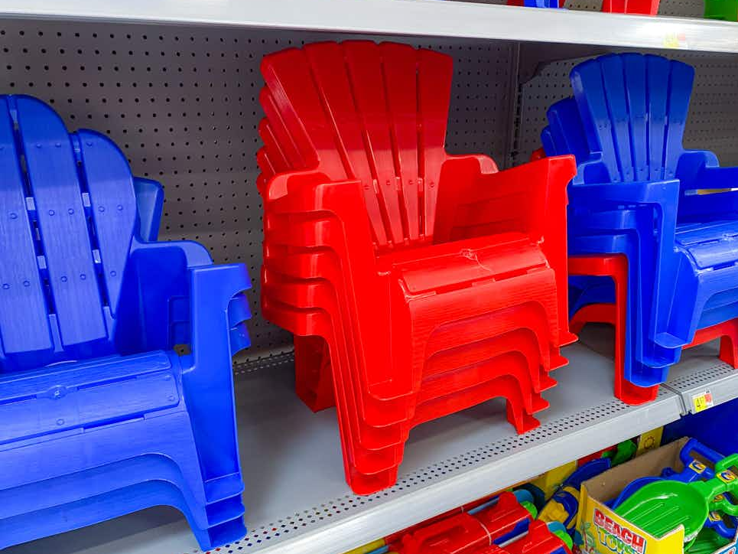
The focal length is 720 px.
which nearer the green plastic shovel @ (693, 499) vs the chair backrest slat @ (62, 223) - The chair backrest slat.
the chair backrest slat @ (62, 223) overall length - 0.26 m.
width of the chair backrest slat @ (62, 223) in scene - 0.05 m.
